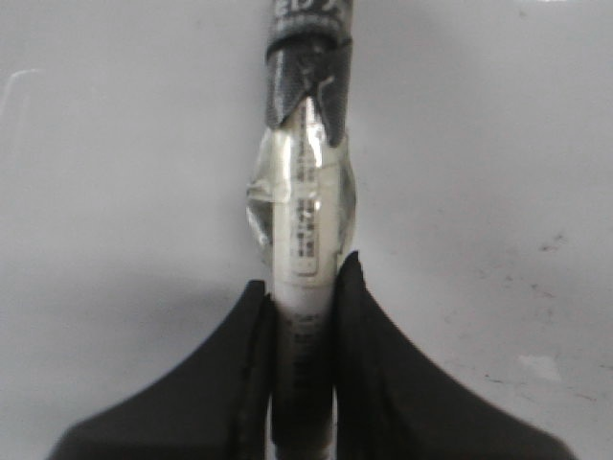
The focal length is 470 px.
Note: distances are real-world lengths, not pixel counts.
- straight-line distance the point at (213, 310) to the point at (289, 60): 4 inches
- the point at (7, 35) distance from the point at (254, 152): 3 inches
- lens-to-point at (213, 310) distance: 7 inches
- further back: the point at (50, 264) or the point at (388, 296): The point at (50, 264)
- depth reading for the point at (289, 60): 4 inches
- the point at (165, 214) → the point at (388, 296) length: 3 inches
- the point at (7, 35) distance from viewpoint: 6 inches
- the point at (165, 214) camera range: 6 inches
